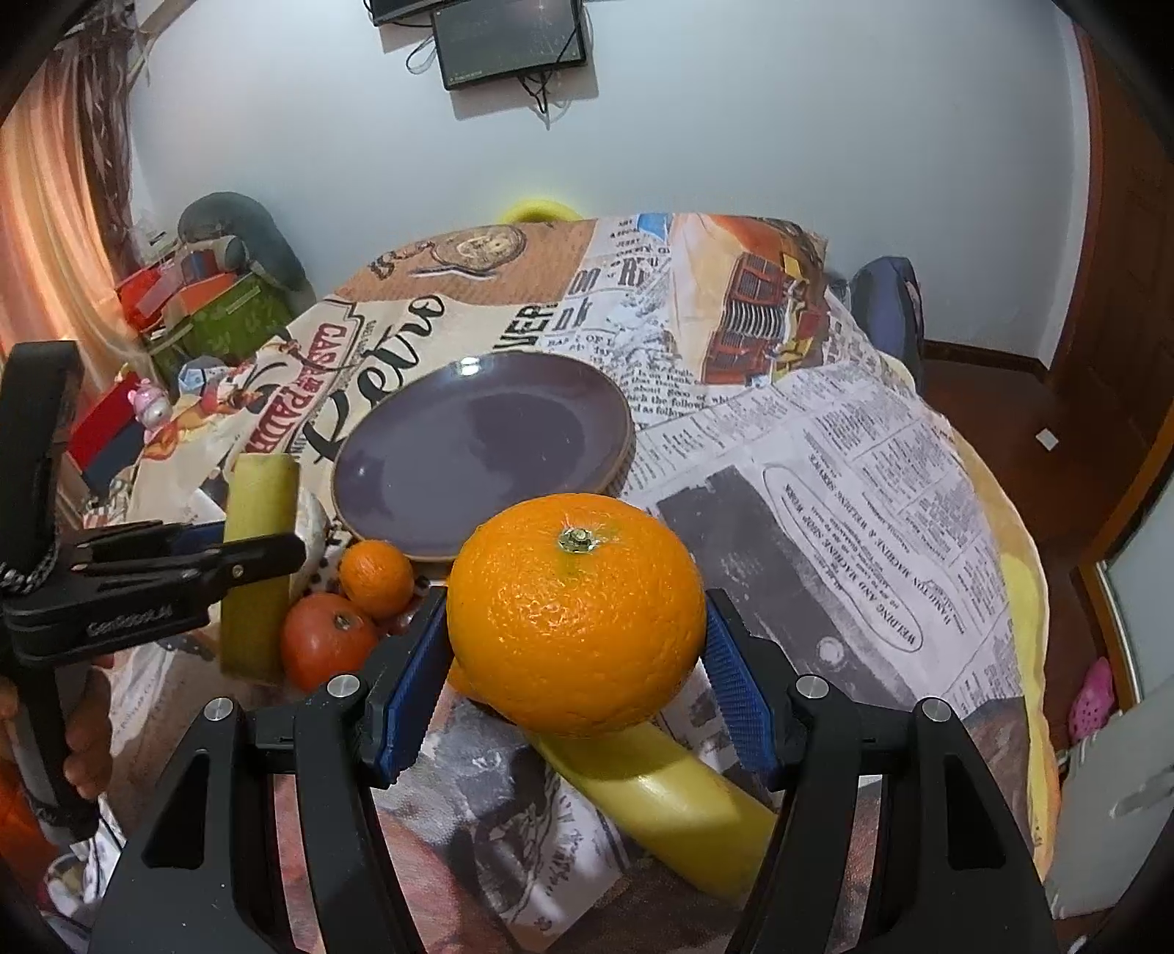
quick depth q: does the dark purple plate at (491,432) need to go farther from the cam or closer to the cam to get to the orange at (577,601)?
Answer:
Closer.
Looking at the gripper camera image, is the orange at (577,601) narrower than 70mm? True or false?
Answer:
True.
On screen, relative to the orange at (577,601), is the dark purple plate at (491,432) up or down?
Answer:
Up.
